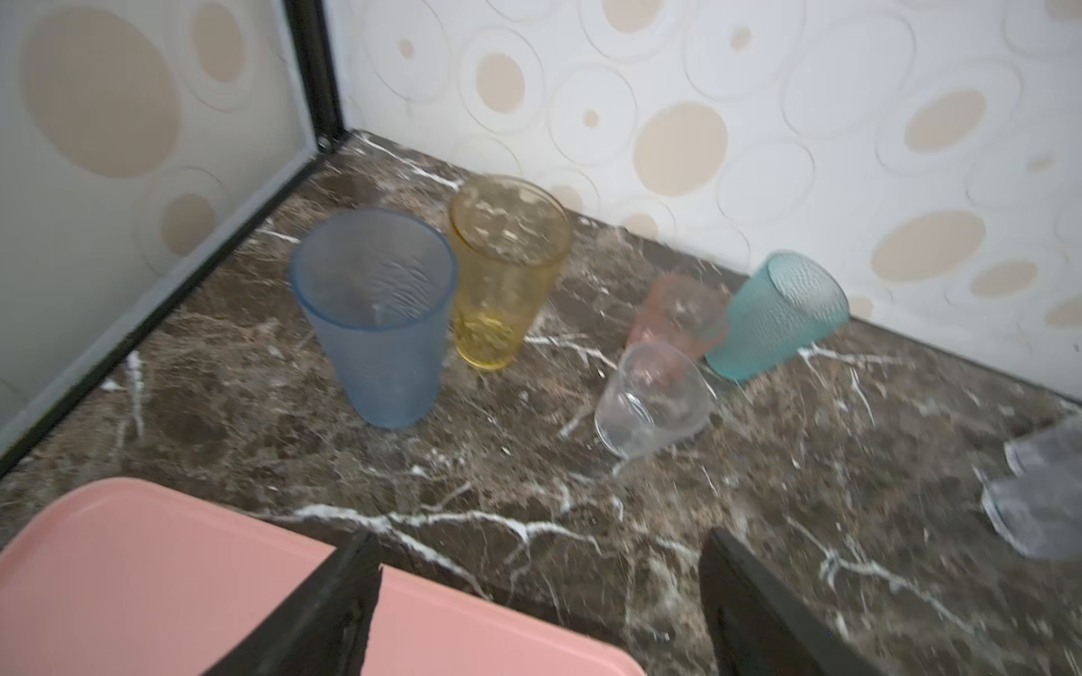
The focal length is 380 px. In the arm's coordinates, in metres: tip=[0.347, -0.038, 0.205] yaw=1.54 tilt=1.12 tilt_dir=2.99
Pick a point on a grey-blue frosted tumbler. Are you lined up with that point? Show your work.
Grey-blue frosted tumbler: pixel (373, 266)
Where the gripper would land if lowered straight down: (457, 609)
Offset right in the image: about -0.082 m
Offset up in the image: about 0.165 m
Image right, in the arm's axes = (cos(yaw), sin(yaw)) = (cos(1.54), sin(1.54)) = (0.031, 1.000)
Image up, in the arm's axes = (-sin(yaw), cos(yaw)) = (-1.000, 0.031)
Move = offset right * image right + offset up * image up = -0.082 * (0.031, 1.000) + 0.165 * (-1.000, 0.031) = (-0.168, -0.077) m
New position = tip + move = (0.347, -0.038) + (-0.168, -0.077) = (0.179, -0.115) m
Length of the move = sqrt((-0.168)^2 + (-0.077)^2) = 0.185 m
Lined up (within 0.02 m)? 0.185 >= 0.02, so no
